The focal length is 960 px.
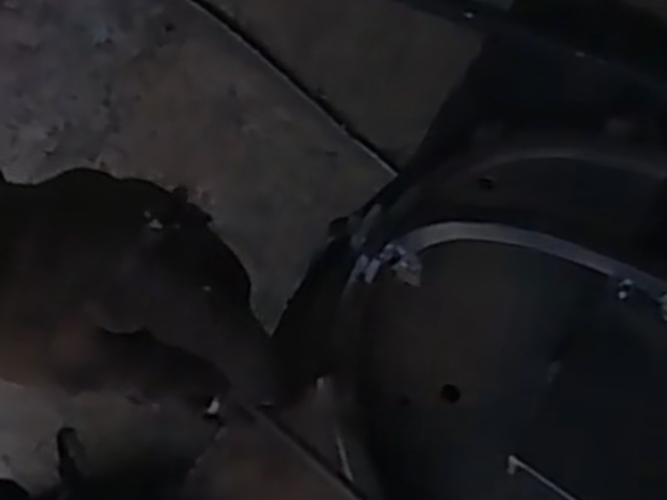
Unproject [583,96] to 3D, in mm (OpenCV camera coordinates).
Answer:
(115, -70, 436)

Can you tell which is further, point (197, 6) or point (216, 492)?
point (197, 6)

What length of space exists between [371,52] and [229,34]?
21.8 cm

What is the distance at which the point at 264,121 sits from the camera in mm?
1385

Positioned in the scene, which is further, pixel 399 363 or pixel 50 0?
pixel 50 0

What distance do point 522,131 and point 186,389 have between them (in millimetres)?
189

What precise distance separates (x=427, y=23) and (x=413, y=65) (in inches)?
2.43

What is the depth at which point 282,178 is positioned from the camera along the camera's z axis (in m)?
1.378

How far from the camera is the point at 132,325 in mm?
350

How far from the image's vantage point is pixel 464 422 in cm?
40.2

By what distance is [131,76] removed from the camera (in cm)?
140.8

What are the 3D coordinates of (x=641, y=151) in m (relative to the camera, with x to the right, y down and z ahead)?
(0.139, -0.044, 0.430)

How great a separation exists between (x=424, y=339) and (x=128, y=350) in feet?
0.402

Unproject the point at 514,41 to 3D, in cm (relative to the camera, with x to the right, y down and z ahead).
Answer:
(8.4, -9.7, 44.1)

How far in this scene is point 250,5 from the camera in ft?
4.719

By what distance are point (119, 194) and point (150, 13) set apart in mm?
1139

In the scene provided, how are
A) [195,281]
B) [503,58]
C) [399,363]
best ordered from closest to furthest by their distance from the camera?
1. [195,281]
2. [399,363]
3. [503,58]

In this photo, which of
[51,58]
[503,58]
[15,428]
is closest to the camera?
[503,58]

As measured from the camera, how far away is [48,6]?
1.425m

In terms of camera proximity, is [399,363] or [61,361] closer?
[61,361]

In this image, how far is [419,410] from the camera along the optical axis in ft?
1.306

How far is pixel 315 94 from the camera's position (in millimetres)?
1379

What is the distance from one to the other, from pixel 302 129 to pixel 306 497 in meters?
1.035
